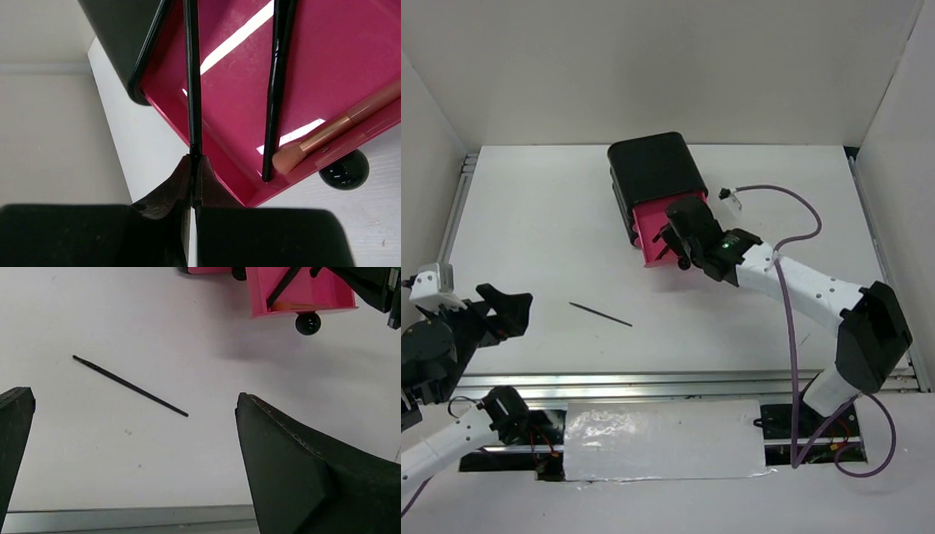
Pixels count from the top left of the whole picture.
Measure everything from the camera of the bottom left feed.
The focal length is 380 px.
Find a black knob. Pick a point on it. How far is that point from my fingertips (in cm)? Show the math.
Where the fingertips would meet: at (132, 399), depth ≈ 14.9 cm
Black knob: at (308, 324), depth ≈ 46.5 cm
Ahead = object depth − fingertip depth = 46.5 − 14.9 = 31.6 cm
Right of the fingertips ≈ 20.4 cm
Down from the fingertips ≈ -5.7 cm
Total distance = √(ahead² + right² + down²) = √(31.6² + 20.4² + (-5.7)²) = 38.0 cm
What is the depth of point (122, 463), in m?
0.42
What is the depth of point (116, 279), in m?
0.51
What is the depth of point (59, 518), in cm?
38.1
